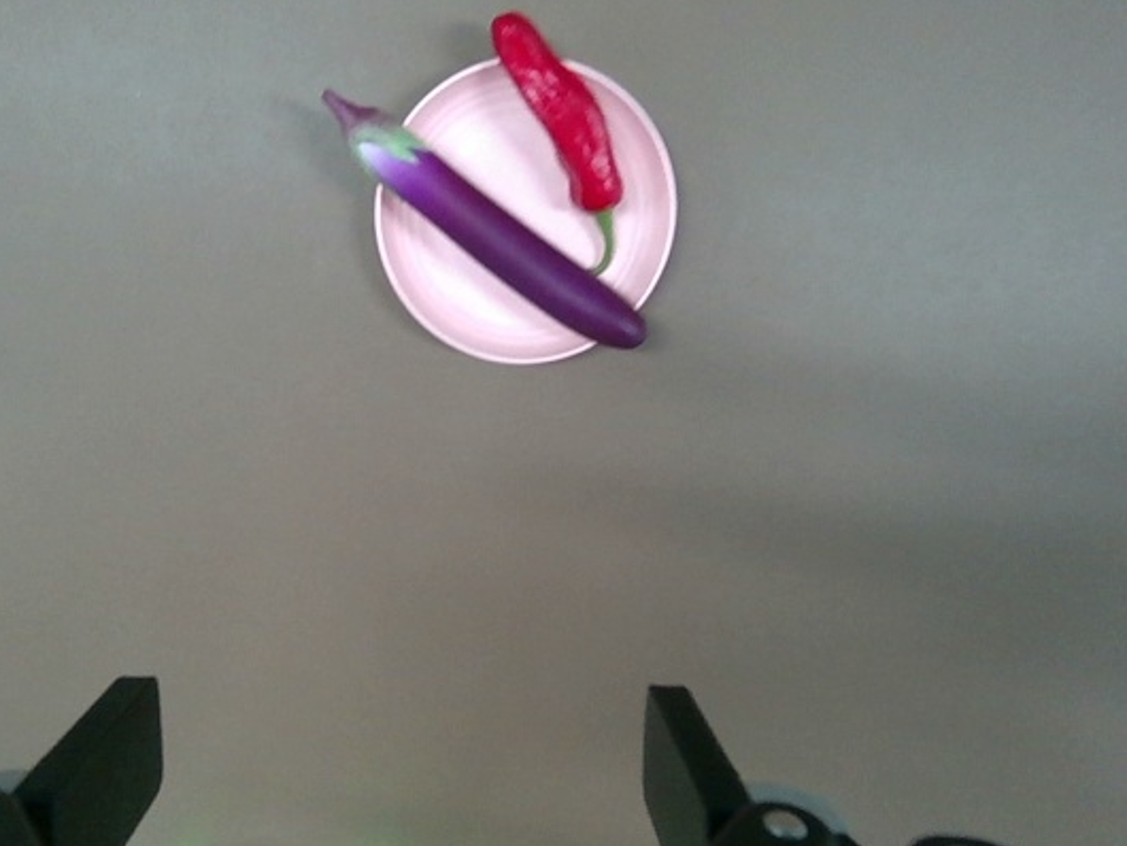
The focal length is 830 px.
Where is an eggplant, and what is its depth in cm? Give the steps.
Pixel: (394, 156)
Edge pixels: (326, 103), (635, 346)
Size in the image = sqrt((635 - 326)^2 + (346 - 103)^2) = 393 px
Actual size: about 24.6 cm
Distance from the camera = focal length * actual size / size in the image = 830 * 24.6 / 393 = 52.0 cm
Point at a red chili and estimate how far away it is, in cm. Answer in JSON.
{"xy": [556, 92], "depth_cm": 49.7}
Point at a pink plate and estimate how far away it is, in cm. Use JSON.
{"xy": [475, 115], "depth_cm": 54.7}
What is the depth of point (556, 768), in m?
0.675
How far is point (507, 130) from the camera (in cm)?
55.0
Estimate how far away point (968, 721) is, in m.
0.666
